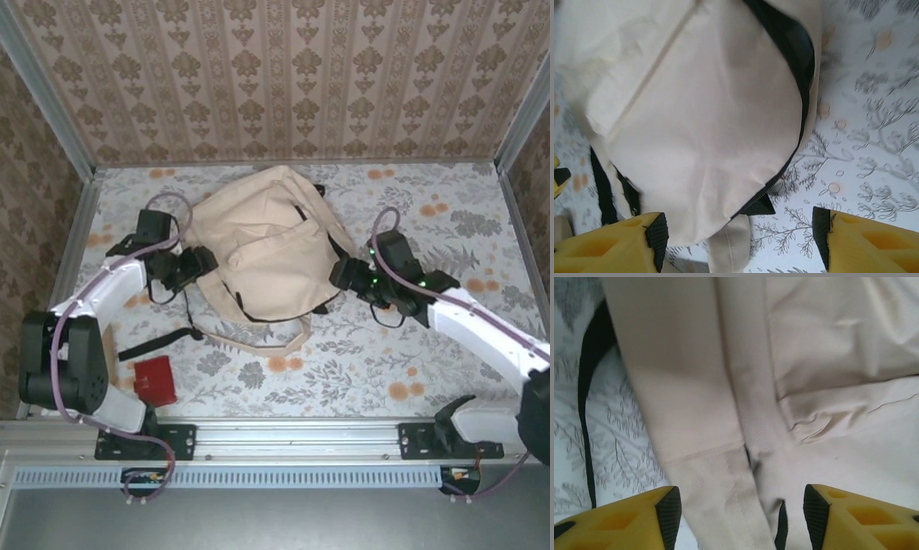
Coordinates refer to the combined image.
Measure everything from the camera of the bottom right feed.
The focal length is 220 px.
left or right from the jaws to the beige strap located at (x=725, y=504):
left
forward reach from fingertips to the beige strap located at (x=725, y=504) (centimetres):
3.8
